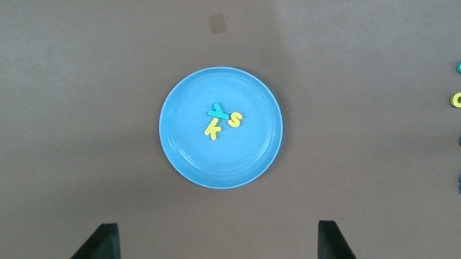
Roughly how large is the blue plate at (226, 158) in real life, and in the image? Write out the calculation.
Physical span ≈ 19.8 cm
Edges: (159, 127), (282, 127)
Span in the image = 282 - 159 = 123 px
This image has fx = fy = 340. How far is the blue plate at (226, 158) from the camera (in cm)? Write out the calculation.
Depth = focal length × physical span / span in the image = 340 × 19.8 / 123 = 54.7 cm
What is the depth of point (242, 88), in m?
0.547
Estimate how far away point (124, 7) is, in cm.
54.4
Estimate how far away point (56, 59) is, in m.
0.553
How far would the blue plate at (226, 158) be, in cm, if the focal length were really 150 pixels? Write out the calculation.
Depth = focal length × physical span / span in the image = 150 × 19.8 / 123 = 24.1 cm
